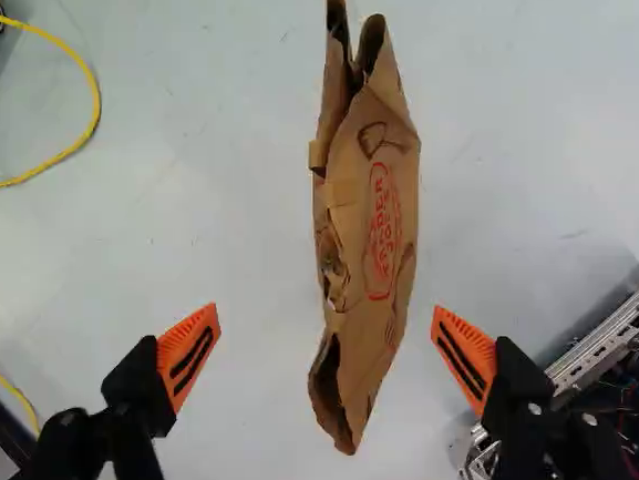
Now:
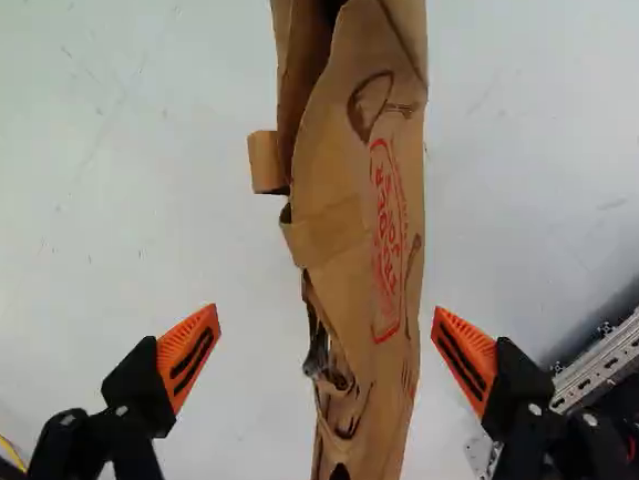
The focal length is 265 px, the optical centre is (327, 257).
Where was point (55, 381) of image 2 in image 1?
[91, 350]
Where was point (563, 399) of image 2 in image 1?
hidden
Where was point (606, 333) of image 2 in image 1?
[573, 345]
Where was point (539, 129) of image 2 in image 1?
[508, 172]
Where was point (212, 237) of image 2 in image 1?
[249, 234]
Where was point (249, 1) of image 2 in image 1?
[302, 72]
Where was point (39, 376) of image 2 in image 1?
[78, 343]
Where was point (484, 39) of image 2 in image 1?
[465, 107]
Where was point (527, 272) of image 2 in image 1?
[502, 286]
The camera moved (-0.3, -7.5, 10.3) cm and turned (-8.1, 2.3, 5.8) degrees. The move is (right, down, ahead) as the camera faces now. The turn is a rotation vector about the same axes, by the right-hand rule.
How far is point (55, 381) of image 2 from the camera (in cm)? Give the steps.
Match in image 1: (91, 350)
Lens distortion: too large to triangulate
Estimated depth ≈ 57.7 cm
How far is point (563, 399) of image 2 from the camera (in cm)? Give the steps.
Match in image 1: hidden, so can't triangulate
Estimated depth ≈ 42.4 cm
